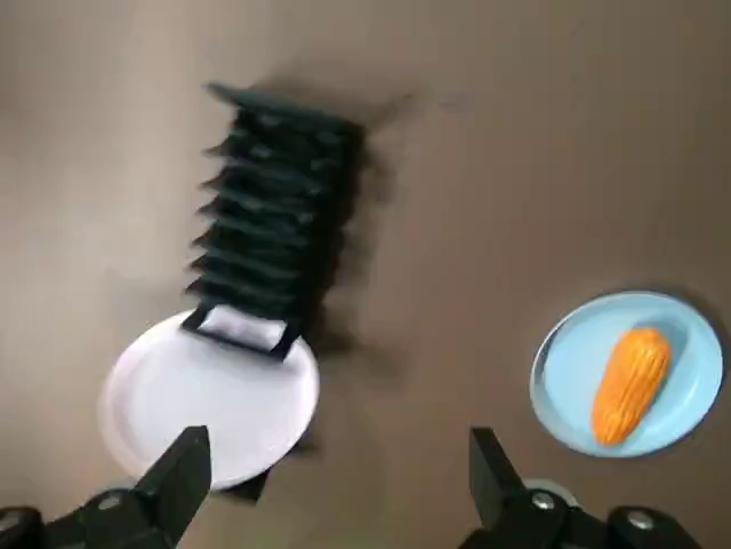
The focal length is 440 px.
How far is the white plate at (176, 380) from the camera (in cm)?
39.3
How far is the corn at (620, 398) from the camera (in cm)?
45.7
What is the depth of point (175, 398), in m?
0.411
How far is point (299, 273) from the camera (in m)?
0.430
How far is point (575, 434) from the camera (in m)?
0.482
